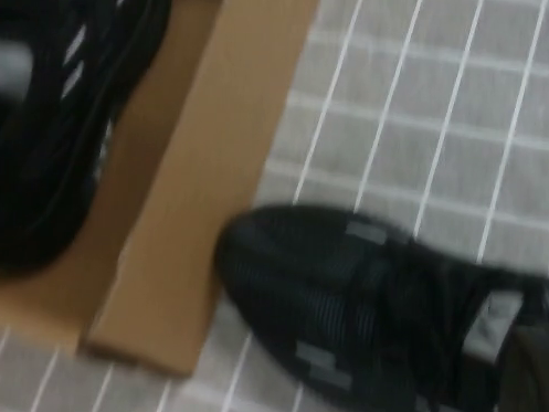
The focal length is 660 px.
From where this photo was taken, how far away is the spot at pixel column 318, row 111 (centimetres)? Roughly 42 cm
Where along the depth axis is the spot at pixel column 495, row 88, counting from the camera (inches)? Roughly 15 in
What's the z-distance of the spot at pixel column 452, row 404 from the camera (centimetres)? Roughly 28 cm
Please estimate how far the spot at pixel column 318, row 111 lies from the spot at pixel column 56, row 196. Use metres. Roughly 0.17 m
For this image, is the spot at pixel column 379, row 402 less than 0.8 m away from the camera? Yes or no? Yes
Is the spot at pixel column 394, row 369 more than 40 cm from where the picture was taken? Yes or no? No
